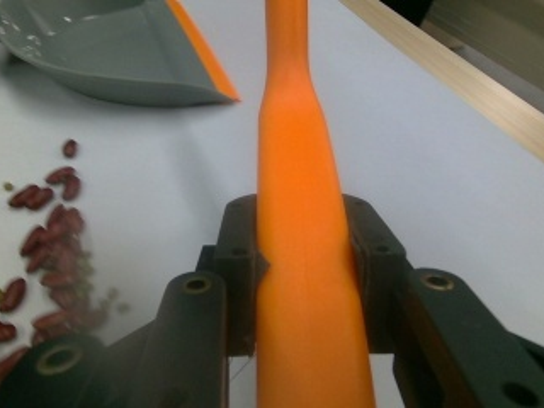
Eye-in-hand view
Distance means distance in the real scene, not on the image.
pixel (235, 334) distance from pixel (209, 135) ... 18.8cm
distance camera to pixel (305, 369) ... 6.8cm
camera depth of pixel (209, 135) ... 24.7cm
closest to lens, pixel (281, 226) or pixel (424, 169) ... pixel (281, 226)
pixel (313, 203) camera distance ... 8.3cm
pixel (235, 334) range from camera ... 7.8cm
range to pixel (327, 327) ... 7.2cm
